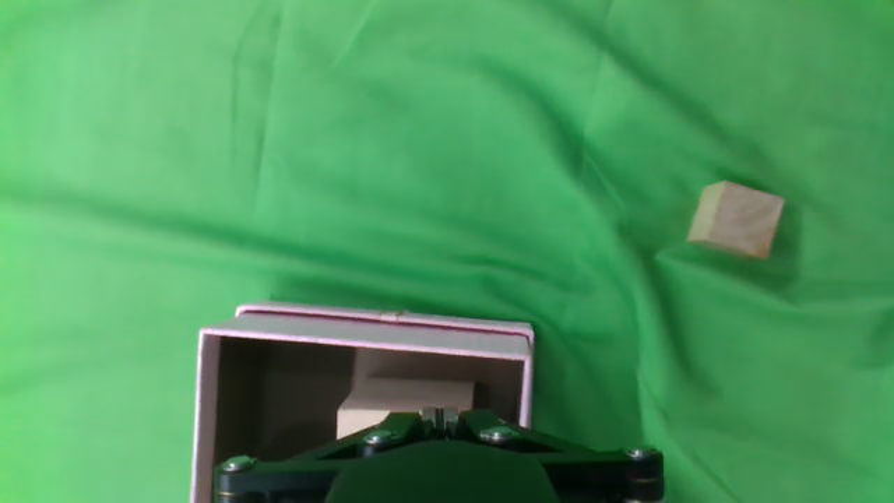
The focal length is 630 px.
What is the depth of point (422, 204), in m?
0.348
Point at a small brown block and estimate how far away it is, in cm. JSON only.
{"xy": [741, 211], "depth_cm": 31.2}
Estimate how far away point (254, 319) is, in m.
0.308
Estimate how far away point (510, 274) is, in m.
0.345
